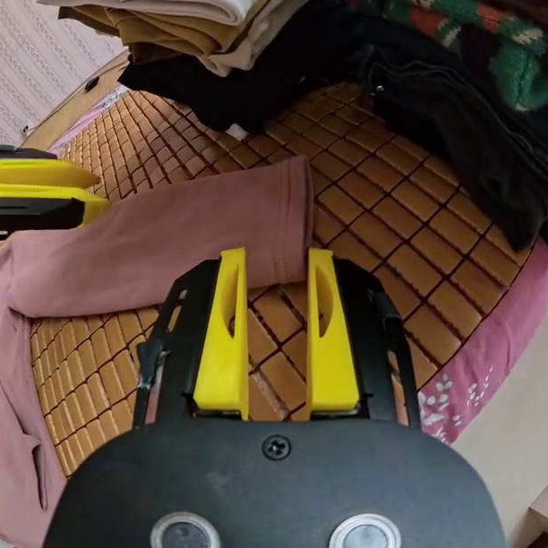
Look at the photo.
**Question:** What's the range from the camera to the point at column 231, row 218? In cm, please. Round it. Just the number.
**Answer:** 27

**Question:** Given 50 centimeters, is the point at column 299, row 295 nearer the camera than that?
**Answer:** yes

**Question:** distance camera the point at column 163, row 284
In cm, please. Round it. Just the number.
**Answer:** 27

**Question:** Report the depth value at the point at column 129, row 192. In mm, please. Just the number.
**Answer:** 377

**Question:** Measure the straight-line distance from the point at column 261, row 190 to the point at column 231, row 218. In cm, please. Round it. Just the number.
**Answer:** 5

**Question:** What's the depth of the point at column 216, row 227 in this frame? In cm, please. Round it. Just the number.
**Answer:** 27

